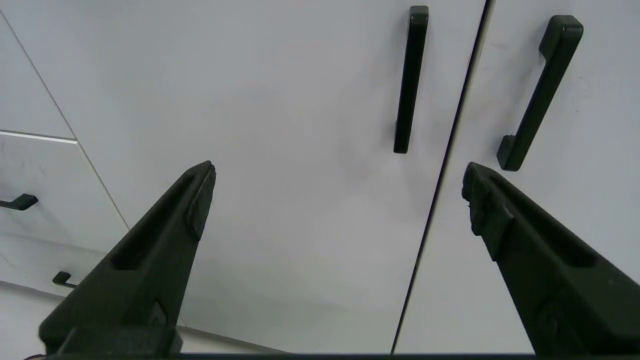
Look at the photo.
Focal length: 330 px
**Question:** Length of the straight line joining pixel column 412, row 79 and the cabinet doors @ column 300, row 149? Use a full sentence.
**Answer:** A string stretched from pixel column 412, row 79 to the cabinet doors @ column 300, row 149 would measure 11.7 centimetres.

**Question:** How much is the distance from pixel column 347, row 198 to pixel column 316, row 321? Use a full sentence.
**Answer:** Measured in 3D, the distance from pixel column 347, row 198 to pixel column 316, row 321 is 24.1 centimetres.

**Question:** Nearer to camera: pixel column 316, row 321, or pixel column 347, row 198? Use a full sentence.
**Answer:** Of pixel column 316, row 321 and pixel column 347, row 198, the shallower in depth is pixel column 347, row 198.

